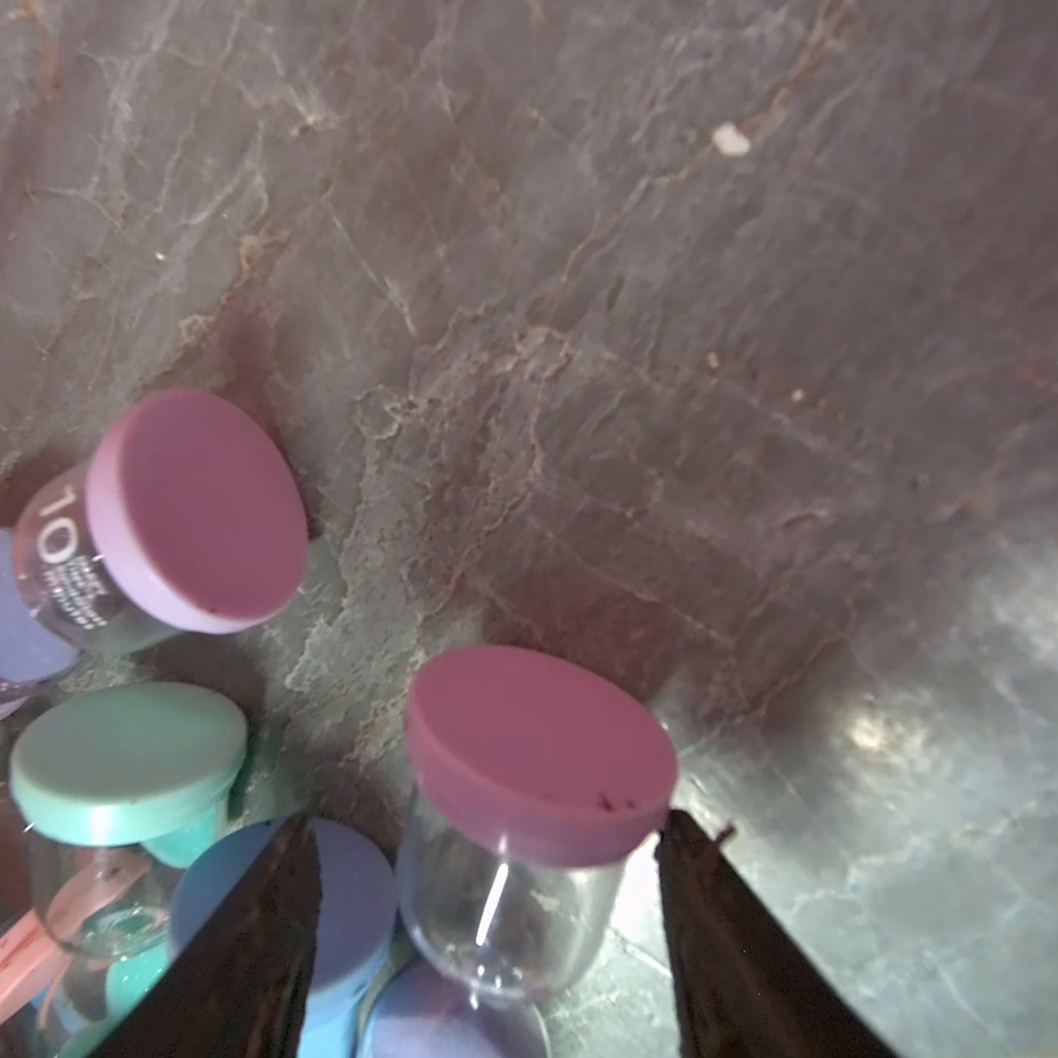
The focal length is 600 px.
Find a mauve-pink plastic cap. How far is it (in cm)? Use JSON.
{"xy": [197, 519], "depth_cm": 10.6}
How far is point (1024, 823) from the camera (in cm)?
9.6
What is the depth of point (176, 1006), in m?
0.061
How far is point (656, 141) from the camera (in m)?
0.101
